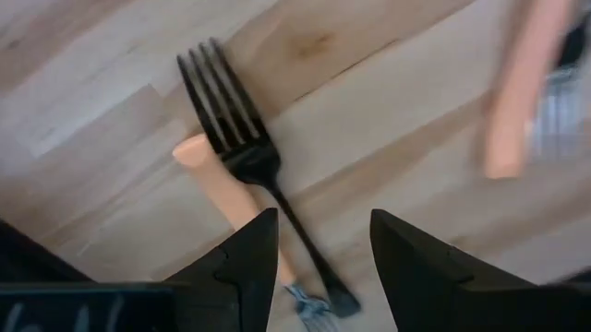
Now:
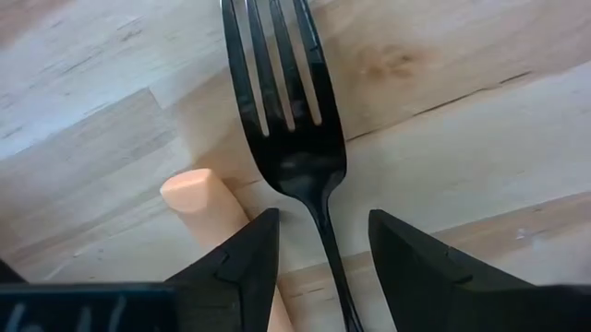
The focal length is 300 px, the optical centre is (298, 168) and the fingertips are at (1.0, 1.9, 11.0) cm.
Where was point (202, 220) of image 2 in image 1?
[204, 173]
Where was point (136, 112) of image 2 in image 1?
[142, 103]
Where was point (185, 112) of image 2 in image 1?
[178, 96]
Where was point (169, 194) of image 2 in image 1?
[180, 153]
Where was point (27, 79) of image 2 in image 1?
[57, 89]
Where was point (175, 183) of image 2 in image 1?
[183, 146]
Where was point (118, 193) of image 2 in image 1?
[134, 168]
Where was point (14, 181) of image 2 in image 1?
[49, 173]
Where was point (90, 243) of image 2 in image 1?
[115, 213]
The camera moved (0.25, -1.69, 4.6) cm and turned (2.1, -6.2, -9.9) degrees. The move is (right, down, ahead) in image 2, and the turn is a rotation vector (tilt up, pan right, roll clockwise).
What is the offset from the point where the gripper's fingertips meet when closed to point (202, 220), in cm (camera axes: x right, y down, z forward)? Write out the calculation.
In image 1: (204, 173)
Lens distortion: small
Without the rotation = (204, 173) rotated by (-2.1, 6.2, 9.9) degrees = (238, 171)
Disparity in y = 171 - 220 = -49 px
Pixels from centre = 171 - 168 = 3 px
Depth = (focal length * move down - pixels from centre * move ahead) / disparity = (300 * (-1.69) - 3 * 4.6) / (-49) = (-507 - 13.8) / (-49) = -520.8 / (-49) = 10.6 cm
Right of the camera = (x - centre x) * depth / focal length = (202 - 298) * 10.6 / 300 = -3.4 cm
Down from the camera = (y - centre y) * depth / focal length = (220 - 168) * 10.6 / 300 = 1.8 cm
Offset = (right, down, depth) - fingertips = (-3.4, 1.8, 10.6) - (1.0, 1.9, 11.0) = (-4.4, -0.1, -0.4) cm
Between the fingers? maybe
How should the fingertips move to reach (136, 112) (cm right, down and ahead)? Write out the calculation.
In image 1: (142, 103)
Lens distortion: small
Without the rotation = (142, 103) rotated by (-2.1, 6.2, 9.9) degrees = (194, 95)
Disparity in x = 194 - 136 = 58 px
Pixels from centre = 194 - 298 = -104 px
Depth = (focal length * move right - pixels from centre * move ahead) / disparity = (300 * 0.25 - (-104) * 4.6) / 58 = (75 - (-478.4)) / 58 = 553.4 / 58 = 9.5 cm
Right of the camera = (x - centre x) * depth / focal length = (136 - 298) * 9.5 / 300 = -5.1 cm
Down from the camera = (y - centre y) * depth / focal length = (112 - 168) * 9.5 / 300 = -1.8 cm
Offset = (right, down, depth) - fingertips = (-5.1, -1.8, 9.5) - (1.0, 1.9, 11.0) = (-6.1, -3.7, -1.5) cm
Between the fingers? no
